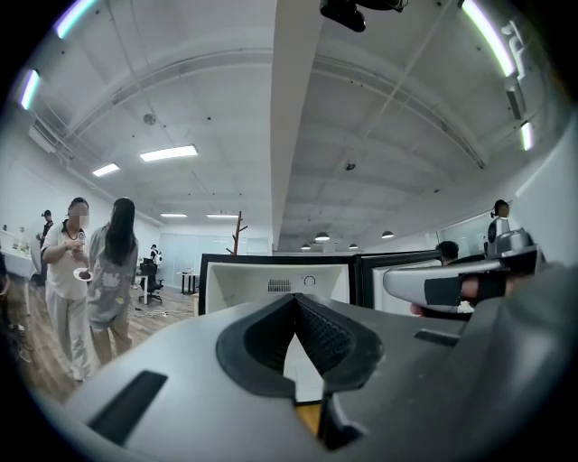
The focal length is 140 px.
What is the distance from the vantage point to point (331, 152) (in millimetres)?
2749

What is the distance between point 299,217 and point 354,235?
3.108 m

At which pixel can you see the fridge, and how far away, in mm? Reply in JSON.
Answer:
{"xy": [276, 280], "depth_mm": 509}

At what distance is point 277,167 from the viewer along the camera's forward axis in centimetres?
129.5

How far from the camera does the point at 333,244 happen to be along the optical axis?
250.28 inches

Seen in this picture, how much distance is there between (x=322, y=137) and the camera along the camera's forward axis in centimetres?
239.2

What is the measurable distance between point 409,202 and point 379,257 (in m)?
6.211

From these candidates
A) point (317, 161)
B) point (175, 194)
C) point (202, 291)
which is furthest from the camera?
point (175, 194)

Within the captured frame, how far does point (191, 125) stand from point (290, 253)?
5.583 meters

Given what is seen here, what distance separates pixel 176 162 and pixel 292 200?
3613mm

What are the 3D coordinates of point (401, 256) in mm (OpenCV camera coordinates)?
(310, 78, 316)

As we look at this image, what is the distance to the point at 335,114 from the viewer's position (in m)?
1.885

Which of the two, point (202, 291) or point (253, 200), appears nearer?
point (202, 291)

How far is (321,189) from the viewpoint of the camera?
3963 millimetres

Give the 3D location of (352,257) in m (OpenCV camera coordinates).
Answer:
(0.157, 0.073, 0.323)

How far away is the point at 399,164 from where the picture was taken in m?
2.788

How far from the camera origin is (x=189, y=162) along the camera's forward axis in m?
2.811

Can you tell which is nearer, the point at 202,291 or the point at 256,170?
the point at 202,291
